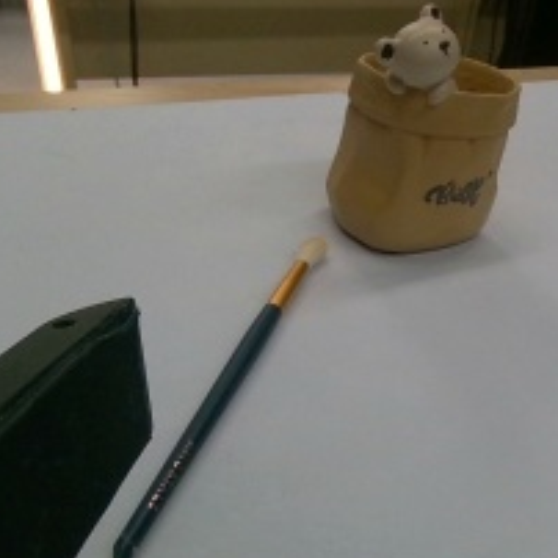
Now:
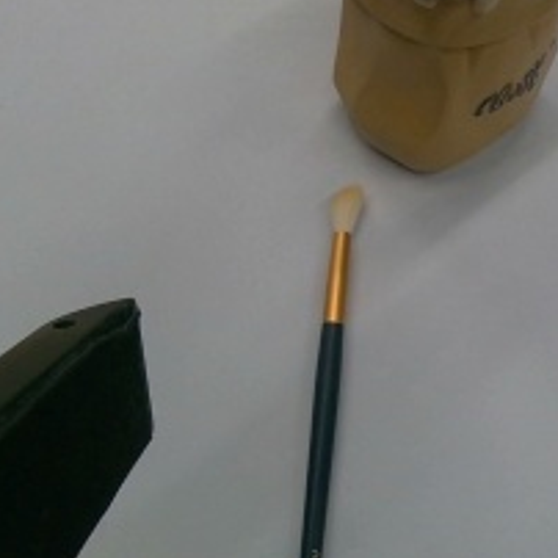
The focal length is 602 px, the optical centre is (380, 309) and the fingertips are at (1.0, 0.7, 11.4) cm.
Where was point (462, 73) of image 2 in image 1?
[417, 156]
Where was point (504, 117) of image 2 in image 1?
[448, 218]
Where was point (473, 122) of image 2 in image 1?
[423, 206]
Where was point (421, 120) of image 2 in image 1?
[381, 191]
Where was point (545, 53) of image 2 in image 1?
[484, 178]
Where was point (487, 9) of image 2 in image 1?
[438, 102]
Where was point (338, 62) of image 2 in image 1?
[331, 170]
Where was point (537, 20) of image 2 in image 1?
[476, 134]
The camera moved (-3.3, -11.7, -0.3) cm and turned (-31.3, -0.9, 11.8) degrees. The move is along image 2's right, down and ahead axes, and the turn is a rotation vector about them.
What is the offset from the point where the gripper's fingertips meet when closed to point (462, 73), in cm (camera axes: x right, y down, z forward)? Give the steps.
Match in image 1: (417, 156)
Lens distortion: small
Corrected for the turn = (417, 156) rotated by (31.3, 0.9, -11.8) degrees = (355, -311)
Shift in y = -311 - 73 = -384 px
Pixels from centre = -311 - 309 = -620 px
Depth = (focal length × move down - pixels from centre × move ahead) / shift = (602 × (-11.7) - (-620) × (-0.3)) / (-384) = (-7043.4 - 186) / (-384) = -7229.4 / (-384) = 18.8 cm
Right of the camera = (x - centre x) × depth / focal length = (462 - 380) × 18.8 / 602 = 2.6 cm
Down from the camera = (y - centre y) × depth / focal length = (73 - 309) × 18.8 / 602 = -7.4 cm
From the fingertips = (right, down, depth) - fingertips = (2.6, -7.4, 18.8) - (1.0, 0.7, 11.4) = (1.6, -8.1, 7.4) cm
Would closing now pinch that exact spot? no
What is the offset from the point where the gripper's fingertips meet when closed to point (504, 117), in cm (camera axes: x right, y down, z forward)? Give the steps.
Match in image 1: (448, 218)
Lens distortion: small
Corrected for the turn = (448, 218) rotated by (31.3, 0.9, -11.8) degrees = (412, -211)
Shift in y = -211 - 117 = -328 px
Pixels from centre = -211 - 309 = -520 px
Depth = (focal length × move down - pixels from centre × move ahead) / shift = (602 × (-11.7) - (-520) × (-0.3)) / (-328) = (-7043.4 - 156) / (-328) = -7199.4 / (-328) = 21.9 cm
Right of the camera = (x - centre x) × depth / focal length = (504 - 380) × 21.9 / 602 = 4.5 cm
Down from the camera = (y - centre y) × depth / focal length = (117 - 309) × 21.9 / 602 = -7.0 cm
From the fingertips = (right, down, depth) - fingertips = (4.5, -7.0, 21.9) - (1.0, 0.7, 11.4) = (3.5, -7.7, 10.5) cm
Would closing now pinch that exact spot? no
